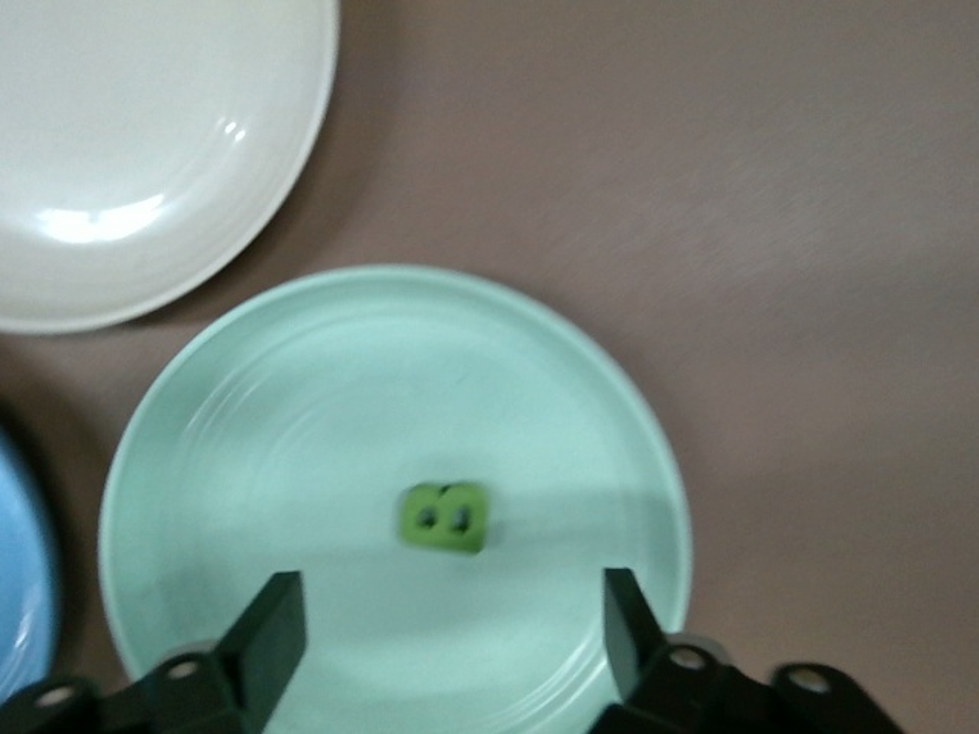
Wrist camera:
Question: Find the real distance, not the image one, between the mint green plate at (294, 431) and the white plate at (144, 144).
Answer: They're about 11.8 cm apart.

